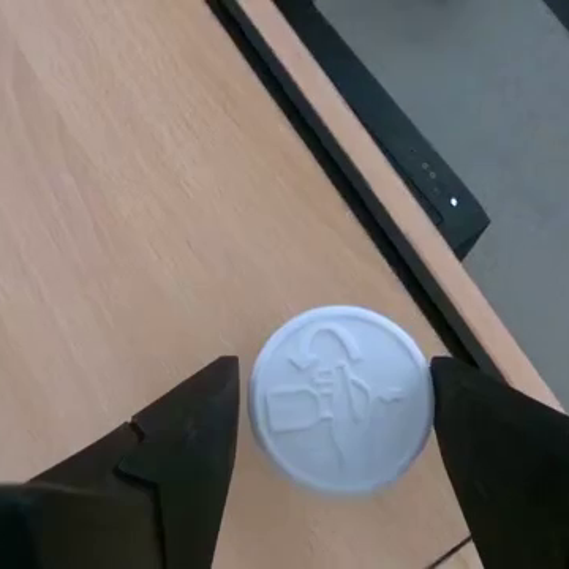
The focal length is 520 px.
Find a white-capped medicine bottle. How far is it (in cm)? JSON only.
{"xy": [342, 400], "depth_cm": 9.9}
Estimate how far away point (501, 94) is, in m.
1.22
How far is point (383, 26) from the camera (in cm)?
123.8
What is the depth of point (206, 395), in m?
0.08
